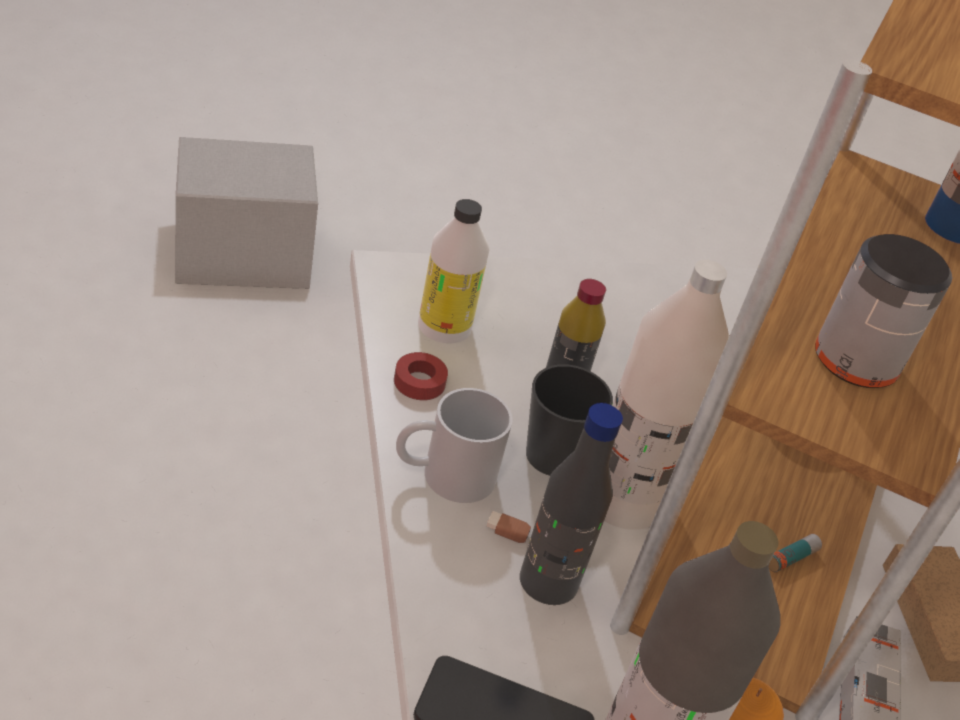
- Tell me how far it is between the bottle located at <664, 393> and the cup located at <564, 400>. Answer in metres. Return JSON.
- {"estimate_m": 0.20}
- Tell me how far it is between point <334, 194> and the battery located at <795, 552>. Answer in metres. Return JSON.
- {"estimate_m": 1.89}
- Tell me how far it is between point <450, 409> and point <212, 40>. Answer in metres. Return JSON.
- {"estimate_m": 2.42}
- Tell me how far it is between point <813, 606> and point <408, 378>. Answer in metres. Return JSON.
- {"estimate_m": 0.49}
